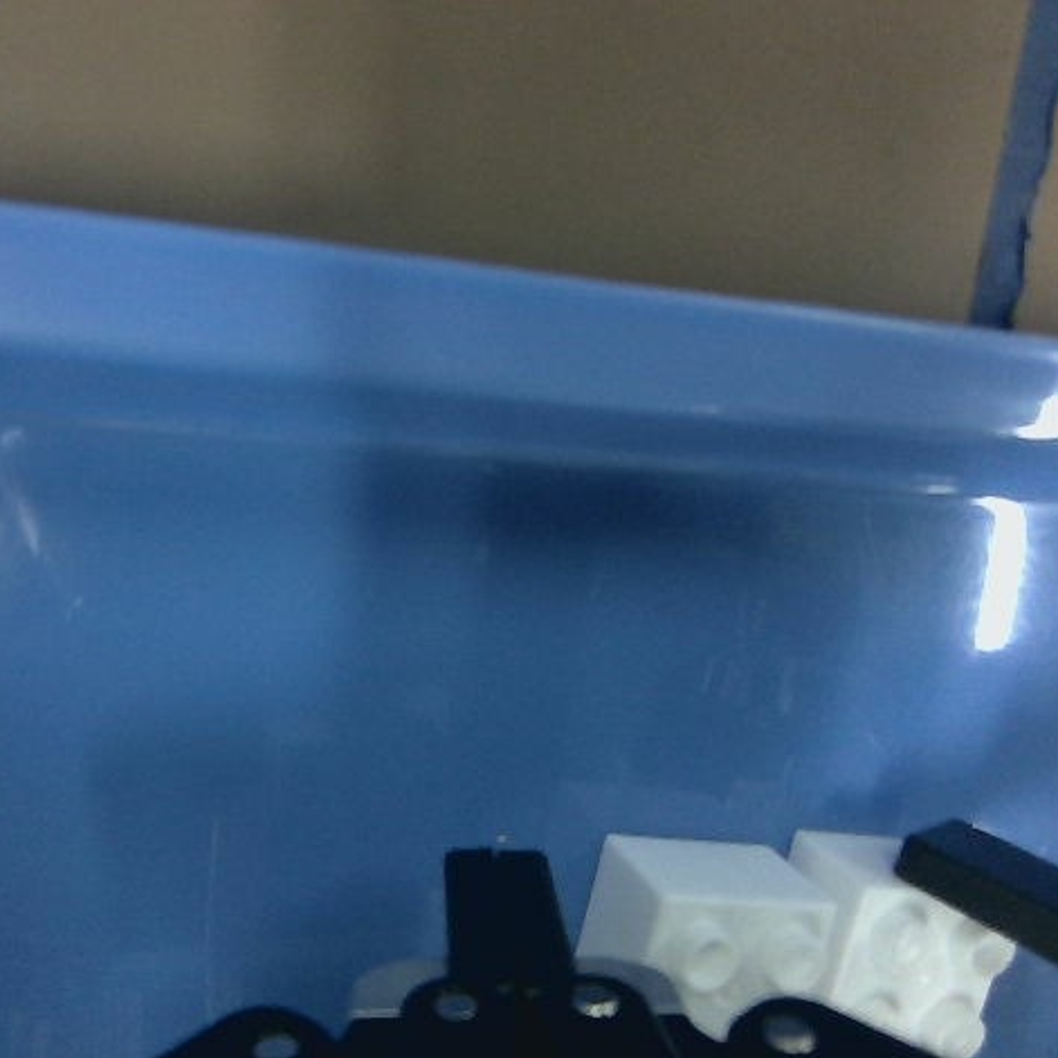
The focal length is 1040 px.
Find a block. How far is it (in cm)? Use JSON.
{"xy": [717, 915], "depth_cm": 15.8}
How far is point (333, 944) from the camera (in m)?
0.164
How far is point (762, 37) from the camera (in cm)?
15.2
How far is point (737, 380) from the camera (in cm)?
12.4
